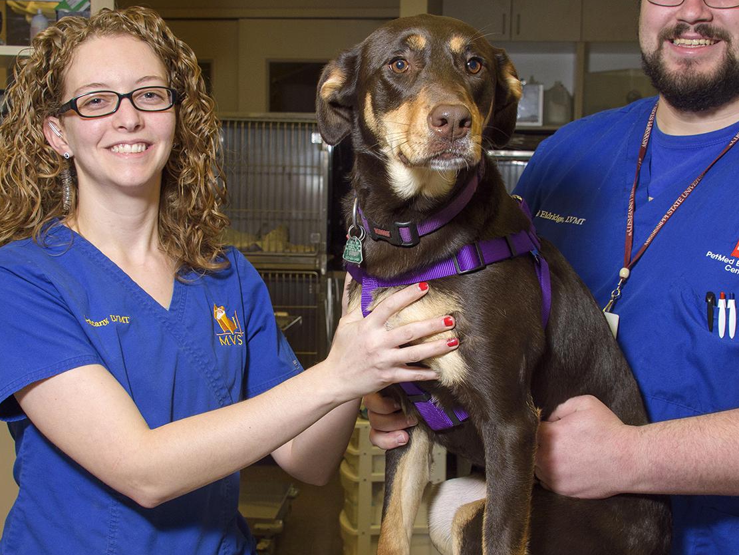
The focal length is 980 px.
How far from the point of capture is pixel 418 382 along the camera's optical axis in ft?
4.43

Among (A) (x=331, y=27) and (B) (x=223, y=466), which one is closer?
(B) (x=223, y=466)

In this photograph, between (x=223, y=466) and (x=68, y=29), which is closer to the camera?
(x=223, y=466)

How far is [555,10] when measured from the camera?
6.53 metres

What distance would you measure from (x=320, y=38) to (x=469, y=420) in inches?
259

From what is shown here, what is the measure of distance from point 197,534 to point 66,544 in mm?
188

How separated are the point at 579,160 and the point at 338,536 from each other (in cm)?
332

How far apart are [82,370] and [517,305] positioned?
60 centimetres

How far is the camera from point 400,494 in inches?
58.7

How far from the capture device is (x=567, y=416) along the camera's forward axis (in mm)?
1353

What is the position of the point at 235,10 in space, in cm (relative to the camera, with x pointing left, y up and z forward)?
(102, 204, 766)

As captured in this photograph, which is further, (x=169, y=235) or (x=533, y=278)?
(x=169, y=235)

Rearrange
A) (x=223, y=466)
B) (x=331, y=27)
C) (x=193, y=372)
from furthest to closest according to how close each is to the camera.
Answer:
(x=331, y=27)
(x=193, y=372)
(x=223, y=466)

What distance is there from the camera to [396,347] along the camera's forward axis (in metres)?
1.21

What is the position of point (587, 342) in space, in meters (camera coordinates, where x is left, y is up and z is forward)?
(-0.32, -0.10, 1.42)

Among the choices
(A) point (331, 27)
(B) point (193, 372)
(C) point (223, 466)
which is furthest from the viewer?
(A) point (331, 27)

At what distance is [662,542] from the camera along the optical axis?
1388 mm

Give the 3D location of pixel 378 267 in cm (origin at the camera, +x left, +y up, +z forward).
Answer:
(-1, 1, 139)

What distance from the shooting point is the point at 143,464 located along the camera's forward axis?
4.26ft

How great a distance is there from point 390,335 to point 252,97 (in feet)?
22.2

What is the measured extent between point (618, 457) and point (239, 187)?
4.71 metres

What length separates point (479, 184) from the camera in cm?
138

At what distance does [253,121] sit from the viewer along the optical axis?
226 inches
